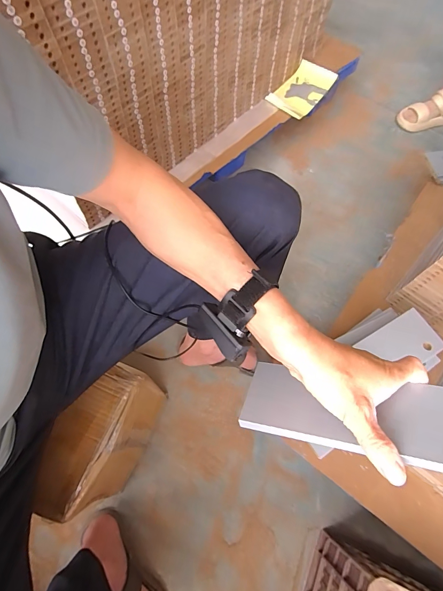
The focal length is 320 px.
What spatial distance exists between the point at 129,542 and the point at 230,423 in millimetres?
302

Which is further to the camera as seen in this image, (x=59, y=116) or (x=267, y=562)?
(x=267, y=562)

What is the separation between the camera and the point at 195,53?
26.44 inches

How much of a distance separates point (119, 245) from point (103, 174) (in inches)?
5.55

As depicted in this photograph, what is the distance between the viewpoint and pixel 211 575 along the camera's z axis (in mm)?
622

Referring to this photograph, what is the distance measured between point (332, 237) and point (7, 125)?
861 mm

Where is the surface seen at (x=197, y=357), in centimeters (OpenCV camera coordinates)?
(-5.4, 13.8, 70.8)

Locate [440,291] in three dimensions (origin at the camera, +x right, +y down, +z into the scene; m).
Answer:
(0.399, -0.007, 0.582)

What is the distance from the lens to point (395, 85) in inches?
47.32

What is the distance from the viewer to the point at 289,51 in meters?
0.915

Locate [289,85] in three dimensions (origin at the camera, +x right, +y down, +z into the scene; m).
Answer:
(0.211, -0.648, 0.991)

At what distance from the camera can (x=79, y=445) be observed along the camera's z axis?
1.611 feet

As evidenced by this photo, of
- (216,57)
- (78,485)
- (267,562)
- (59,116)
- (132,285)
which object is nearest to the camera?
(59,116)

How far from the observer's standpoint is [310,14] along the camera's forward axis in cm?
89.6

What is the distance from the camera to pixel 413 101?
3.710 ft

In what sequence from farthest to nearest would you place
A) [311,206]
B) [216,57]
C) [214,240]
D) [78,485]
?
[311,206], [216,57], [78,485], [214,240]

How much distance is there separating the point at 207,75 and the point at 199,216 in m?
0.593

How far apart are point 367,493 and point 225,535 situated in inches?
11.91

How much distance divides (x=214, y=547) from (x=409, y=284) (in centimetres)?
65.0

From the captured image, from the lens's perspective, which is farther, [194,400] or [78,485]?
[194,400]

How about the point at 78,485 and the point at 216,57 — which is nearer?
the point at 78,485

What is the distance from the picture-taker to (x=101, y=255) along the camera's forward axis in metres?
0.410

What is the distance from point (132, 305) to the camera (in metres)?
0.413
